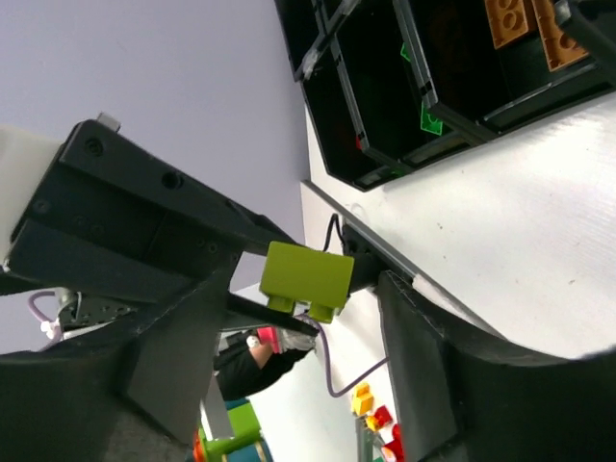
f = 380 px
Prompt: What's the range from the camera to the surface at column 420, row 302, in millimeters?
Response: Roughly 105 millimeters.

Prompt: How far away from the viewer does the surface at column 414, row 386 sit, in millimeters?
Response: Depth: 94 millimeters.

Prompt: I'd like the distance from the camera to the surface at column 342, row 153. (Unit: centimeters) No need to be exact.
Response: It's 53 centimeters away.

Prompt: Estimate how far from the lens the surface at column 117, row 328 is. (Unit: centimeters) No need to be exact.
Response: It's 9 centimeters away.

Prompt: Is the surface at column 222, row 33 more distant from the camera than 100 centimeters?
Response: no

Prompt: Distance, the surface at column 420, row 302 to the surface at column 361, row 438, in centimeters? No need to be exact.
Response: 97 centimeters

